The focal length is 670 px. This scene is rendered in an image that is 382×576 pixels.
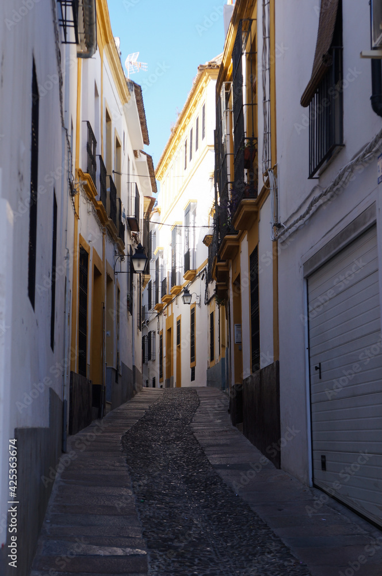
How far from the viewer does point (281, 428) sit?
313 inches

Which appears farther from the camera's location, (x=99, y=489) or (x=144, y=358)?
(x=144, y=358)

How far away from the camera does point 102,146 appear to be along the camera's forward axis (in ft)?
43.6

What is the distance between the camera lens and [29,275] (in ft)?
13.2

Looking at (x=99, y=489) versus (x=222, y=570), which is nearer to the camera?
(x=222, y=570)

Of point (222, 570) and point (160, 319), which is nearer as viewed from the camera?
point (222, 570)

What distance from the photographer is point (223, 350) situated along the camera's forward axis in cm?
1841

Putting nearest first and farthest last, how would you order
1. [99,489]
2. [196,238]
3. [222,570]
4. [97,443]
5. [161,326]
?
[222,570] → [99,489] → [97,443] → [196,238] → [161,326]

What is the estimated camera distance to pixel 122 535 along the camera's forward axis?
199 inches

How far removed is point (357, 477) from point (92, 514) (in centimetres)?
219

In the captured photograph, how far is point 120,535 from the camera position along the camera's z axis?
16.5 feet

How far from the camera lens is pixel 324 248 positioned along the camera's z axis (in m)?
6.31

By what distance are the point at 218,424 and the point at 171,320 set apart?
1745 cm

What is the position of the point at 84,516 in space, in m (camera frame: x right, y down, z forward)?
(-0.86, 1.86, 5.49)

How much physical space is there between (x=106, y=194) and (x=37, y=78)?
895 centimetres

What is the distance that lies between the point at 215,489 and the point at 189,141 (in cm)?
2090

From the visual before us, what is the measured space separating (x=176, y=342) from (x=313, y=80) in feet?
72.2

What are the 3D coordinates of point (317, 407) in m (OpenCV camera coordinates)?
(1.25, 1.18, 6.66)

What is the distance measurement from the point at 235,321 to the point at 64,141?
590cm

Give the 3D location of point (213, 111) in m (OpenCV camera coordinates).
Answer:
(0.75, -5.85, 22.36)

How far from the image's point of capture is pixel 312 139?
22.2 feet

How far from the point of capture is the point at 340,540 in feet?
16.0

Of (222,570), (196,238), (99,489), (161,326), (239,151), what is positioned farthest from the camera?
(161,326)
